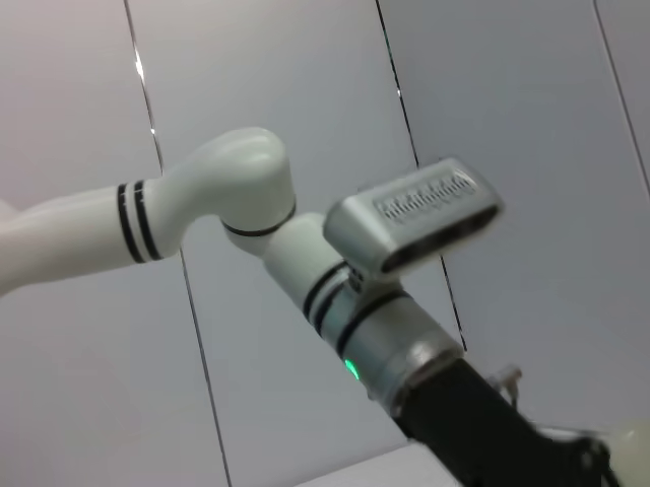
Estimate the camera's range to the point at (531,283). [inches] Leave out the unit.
31.9
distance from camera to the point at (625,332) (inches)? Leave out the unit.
27.2
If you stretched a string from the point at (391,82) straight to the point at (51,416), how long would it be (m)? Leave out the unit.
0.697
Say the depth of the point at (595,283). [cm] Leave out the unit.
71.3
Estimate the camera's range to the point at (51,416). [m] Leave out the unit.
0.786
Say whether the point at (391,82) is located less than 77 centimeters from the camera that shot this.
no
